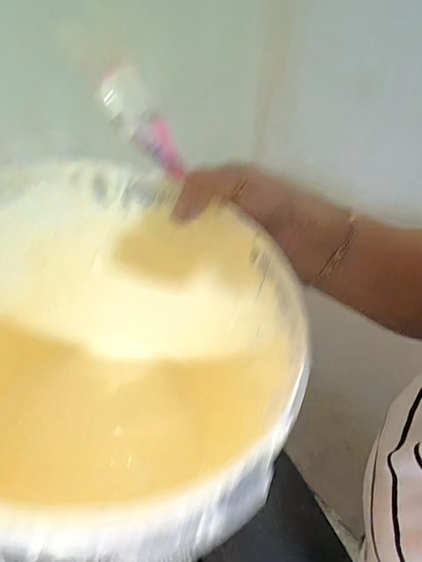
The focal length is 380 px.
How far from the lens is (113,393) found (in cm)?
34.6

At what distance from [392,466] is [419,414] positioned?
4.0cm

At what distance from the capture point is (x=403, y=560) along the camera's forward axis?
21.3cm

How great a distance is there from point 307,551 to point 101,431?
0.330 m

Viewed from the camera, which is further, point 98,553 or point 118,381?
point 118,381

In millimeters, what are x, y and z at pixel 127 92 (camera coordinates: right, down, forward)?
(-54, -122, 243)

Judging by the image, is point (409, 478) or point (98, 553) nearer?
point (98, 553)

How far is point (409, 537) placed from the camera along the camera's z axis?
210 millimetres

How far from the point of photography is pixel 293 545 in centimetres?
47.9

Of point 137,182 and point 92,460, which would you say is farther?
point 92,460

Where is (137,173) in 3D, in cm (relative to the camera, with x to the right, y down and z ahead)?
(-5.0, -7.3, 25.6)

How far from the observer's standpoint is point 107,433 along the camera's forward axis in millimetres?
337

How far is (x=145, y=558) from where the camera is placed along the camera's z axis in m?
0.123

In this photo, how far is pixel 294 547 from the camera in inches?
18.80

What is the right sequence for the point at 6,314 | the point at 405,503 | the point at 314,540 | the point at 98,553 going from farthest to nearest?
the point at 314,540
the point at 6,314
the point at 405,503
the point at 98,553

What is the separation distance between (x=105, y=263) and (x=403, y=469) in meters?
0.251

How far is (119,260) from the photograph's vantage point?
30.1 centimetres

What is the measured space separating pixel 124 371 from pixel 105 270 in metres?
0.101

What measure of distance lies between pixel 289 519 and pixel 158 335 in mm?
341

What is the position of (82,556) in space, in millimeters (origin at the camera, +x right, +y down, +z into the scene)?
(-41, 88, 120)

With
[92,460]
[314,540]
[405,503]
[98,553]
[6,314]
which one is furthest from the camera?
[314,540]

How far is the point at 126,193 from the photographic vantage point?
262mm

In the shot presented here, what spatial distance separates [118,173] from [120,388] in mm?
195
